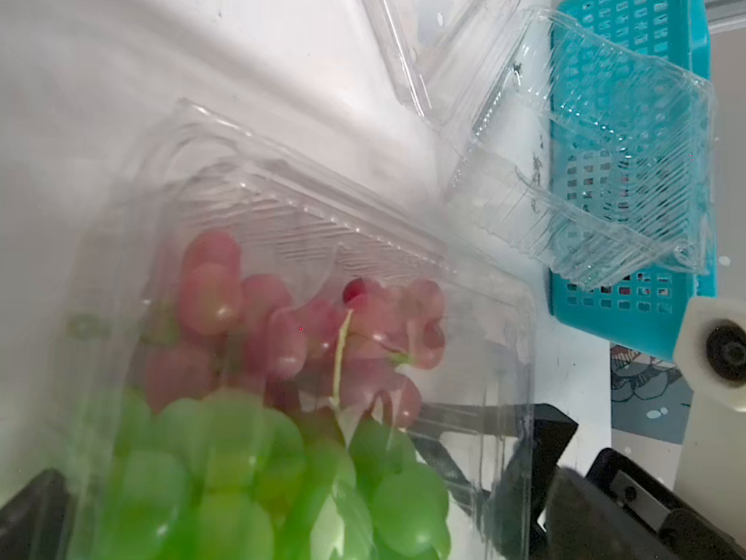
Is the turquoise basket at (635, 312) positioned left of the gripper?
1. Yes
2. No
2
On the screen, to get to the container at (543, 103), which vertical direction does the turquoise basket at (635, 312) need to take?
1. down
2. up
2
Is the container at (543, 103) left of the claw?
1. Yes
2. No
2
